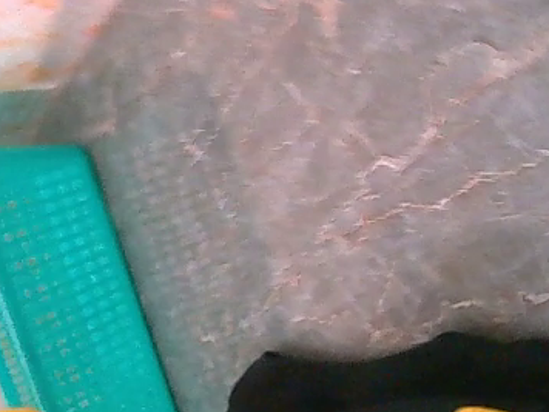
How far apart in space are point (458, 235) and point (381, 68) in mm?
64

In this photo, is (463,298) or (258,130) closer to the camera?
(463,298)

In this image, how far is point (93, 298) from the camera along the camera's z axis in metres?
0.449

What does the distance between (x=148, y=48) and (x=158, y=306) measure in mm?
206

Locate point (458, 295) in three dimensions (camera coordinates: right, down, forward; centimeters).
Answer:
(6.6, 3.2, 21.9)

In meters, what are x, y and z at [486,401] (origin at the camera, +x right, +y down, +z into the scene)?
(0.069, 0.064, 0.198)

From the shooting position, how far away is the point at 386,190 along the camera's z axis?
230mm

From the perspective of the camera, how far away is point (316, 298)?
0.950 feet

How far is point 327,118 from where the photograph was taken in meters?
0.243

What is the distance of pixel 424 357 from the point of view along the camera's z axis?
23.3cm

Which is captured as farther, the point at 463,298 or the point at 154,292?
the point at 154,292

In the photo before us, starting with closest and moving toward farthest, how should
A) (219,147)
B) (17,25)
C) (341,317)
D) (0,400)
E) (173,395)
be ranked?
(341,317), (219,147), (17,25), (173,395), (0,400)

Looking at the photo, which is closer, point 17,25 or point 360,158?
point 360,158

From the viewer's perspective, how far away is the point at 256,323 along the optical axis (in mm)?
344

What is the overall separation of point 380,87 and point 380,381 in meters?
0.124

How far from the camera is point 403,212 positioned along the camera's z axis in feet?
0.746

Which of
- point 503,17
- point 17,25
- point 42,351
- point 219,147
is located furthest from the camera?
point 42,351

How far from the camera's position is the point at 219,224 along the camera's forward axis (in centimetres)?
34.2

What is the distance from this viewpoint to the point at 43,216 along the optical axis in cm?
42.7

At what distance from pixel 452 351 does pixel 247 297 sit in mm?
147

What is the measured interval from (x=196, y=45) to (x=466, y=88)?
0.156 metres

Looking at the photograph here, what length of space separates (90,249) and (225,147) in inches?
7.63

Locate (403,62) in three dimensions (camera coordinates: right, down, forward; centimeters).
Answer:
(4.3, -4.8, 20.5)
